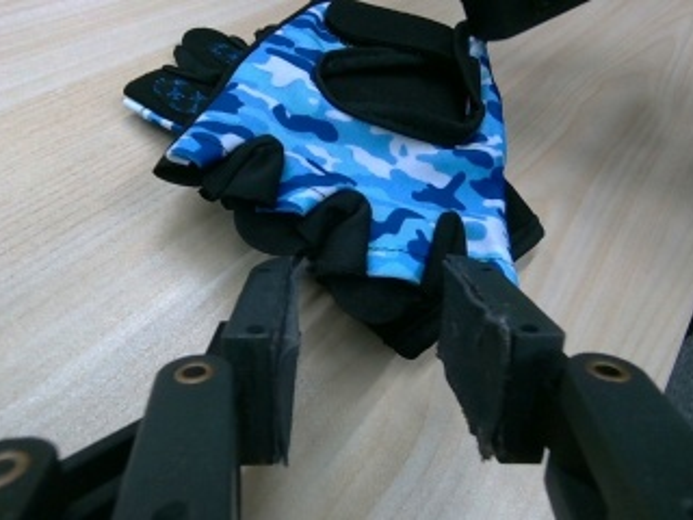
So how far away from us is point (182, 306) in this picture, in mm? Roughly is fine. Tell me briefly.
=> Close to 113 mm.
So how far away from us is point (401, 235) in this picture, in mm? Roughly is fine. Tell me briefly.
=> Close to 102 mm.
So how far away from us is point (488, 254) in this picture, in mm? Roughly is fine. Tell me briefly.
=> Close to 107 mm.
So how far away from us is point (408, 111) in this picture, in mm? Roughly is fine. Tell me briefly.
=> Close to 130 mm.
